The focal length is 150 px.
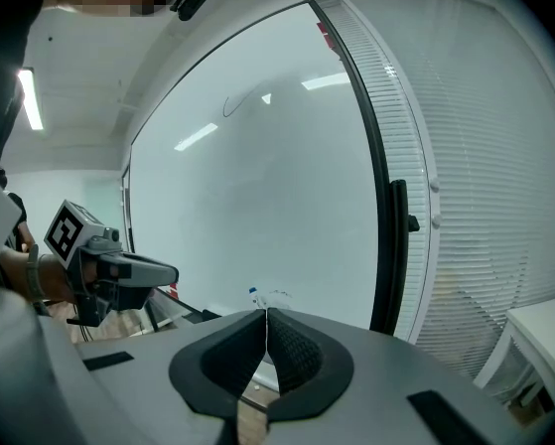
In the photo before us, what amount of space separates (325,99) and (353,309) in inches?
13.54

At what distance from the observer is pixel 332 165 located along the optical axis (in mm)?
214

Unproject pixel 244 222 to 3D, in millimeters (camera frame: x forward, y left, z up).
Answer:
(293, 65, -1)

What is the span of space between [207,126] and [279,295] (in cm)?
43.8

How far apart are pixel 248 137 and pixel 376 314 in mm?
387

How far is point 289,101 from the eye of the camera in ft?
0.778

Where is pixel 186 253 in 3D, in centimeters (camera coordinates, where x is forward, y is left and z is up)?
(40.5, 27.7, -9.2)

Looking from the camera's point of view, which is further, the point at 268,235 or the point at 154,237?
the point at 154,237

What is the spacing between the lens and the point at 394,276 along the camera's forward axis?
0.554ft

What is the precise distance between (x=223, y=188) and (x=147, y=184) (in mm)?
520

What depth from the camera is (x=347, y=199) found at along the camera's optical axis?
206 mm

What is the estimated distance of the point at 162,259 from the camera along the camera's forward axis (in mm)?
500

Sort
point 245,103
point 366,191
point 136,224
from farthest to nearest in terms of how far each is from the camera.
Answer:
point 136,224 → point 245,103 → point 366,191

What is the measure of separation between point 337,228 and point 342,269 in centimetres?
6.3

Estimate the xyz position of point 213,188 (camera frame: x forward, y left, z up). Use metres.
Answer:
(0.330, 0.147, 0.081)

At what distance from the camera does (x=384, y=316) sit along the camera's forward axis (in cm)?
17.4

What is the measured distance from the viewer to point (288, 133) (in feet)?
0.796

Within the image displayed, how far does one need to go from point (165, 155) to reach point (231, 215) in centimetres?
40.9

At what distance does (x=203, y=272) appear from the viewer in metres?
0.370

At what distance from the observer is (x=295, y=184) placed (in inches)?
9.54

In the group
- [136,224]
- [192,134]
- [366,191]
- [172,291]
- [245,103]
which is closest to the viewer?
[366,191]

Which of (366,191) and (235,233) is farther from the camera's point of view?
(235,233)

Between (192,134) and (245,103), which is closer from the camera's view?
(245,103)
